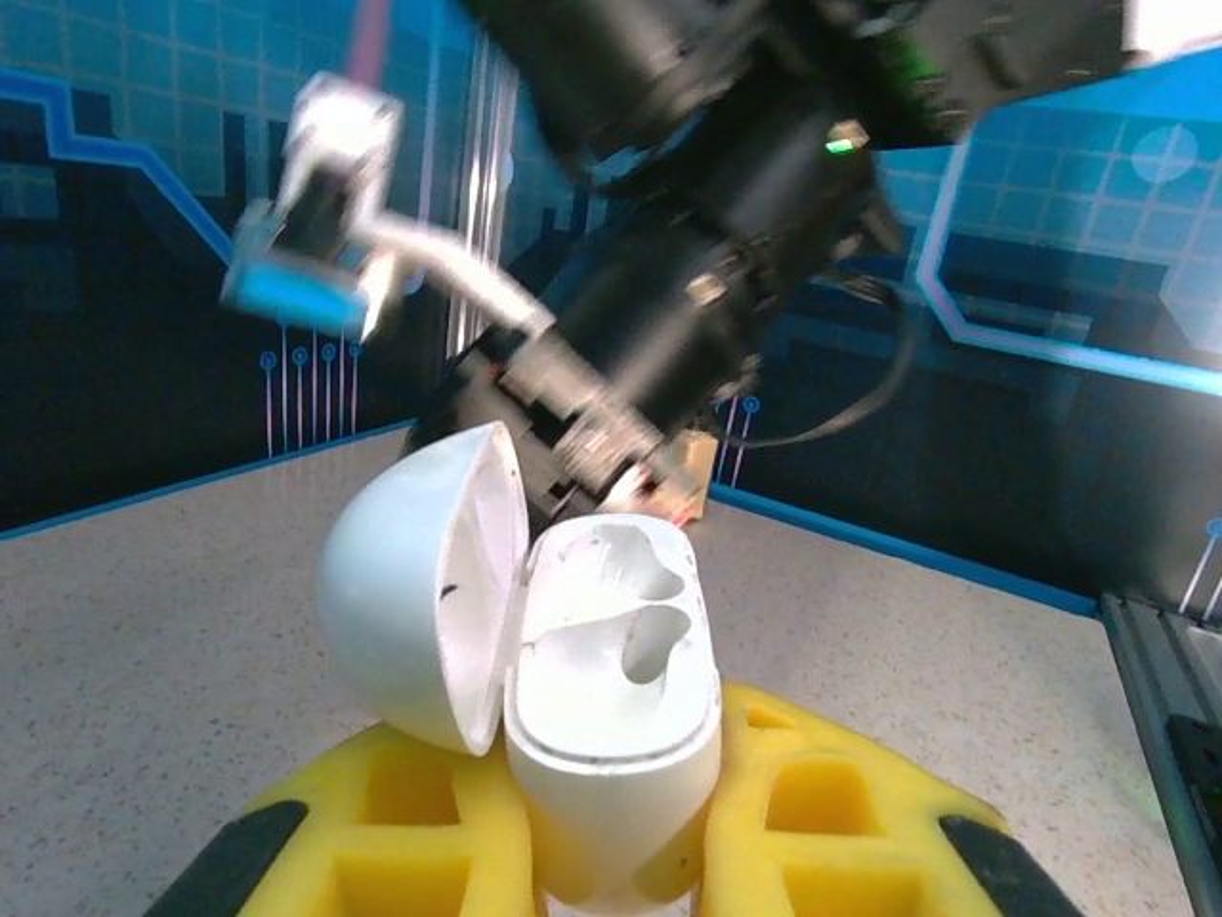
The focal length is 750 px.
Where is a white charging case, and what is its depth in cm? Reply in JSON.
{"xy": [575, 640], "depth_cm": 7.4}
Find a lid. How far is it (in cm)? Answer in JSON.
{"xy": [426, 553], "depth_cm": 6.3}
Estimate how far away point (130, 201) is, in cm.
54.8
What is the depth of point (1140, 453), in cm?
65.3
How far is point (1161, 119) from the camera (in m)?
0.597
